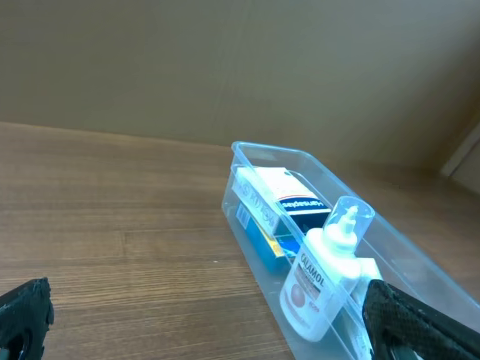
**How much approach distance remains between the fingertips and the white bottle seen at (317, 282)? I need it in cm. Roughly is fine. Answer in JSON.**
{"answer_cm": 14}

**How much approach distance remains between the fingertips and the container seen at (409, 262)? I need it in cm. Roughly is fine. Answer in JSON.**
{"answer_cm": 18}

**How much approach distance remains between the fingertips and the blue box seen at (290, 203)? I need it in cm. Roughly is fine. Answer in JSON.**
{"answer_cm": 26}

